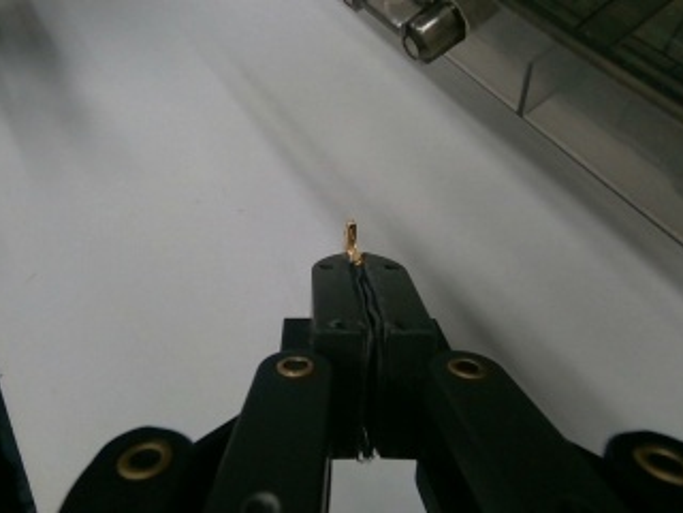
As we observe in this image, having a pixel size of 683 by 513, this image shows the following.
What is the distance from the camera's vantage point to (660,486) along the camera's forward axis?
5.5cm

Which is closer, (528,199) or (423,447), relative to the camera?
(423,447)

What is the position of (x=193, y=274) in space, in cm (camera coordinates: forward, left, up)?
(19.4, 6.3, -0.8)

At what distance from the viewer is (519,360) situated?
0.16 m

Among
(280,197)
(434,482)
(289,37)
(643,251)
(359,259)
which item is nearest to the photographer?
(434,482)

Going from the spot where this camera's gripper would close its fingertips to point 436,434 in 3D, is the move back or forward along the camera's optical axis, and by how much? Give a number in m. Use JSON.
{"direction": "back", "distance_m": 0.047}

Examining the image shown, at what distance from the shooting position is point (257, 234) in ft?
0.64

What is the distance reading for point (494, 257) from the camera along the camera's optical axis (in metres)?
0.17

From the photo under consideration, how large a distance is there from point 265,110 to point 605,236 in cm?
14.9

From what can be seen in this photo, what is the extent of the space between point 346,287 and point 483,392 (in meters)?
0.04

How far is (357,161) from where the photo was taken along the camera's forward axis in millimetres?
196

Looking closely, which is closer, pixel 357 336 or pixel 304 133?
pixel 357 336

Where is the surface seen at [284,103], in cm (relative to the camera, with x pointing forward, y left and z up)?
(21.5, 2.7, 7.1)

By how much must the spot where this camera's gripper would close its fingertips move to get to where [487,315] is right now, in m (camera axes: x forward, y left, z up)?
(0.052, -0.050, -0.014)

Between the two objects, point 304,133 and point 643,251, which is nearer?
point 643,251

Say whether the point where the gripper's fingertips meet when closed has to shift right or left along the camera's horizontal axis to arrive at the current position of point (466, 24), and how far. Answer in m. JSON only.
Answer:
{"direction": "right", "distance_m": 0.027}

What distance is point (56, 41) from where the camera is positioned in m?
0.27

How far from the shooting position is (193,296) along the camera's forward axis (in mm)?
190

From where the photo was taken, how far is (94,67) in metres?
0.25

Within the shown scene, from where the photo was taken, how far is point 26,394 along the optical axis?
0.623 ft

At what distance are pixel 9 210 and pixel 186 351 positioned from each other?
0.14 metres

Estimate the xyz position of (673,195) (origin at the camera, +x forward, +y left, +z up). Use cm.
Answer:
(16.6, -11.2, 2.1)

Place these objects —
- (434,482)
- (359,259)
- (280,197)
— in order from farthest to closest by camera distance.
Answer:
(280,197)
(359,259)
(434,482)

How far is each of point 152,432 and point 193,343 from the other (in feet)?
0.43

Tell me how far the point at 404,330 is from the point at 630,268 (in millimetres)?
119

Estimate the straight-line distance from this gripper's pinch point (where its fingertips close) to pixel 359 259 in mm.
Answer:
7

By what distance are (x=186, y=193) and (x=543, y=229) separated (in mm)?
149
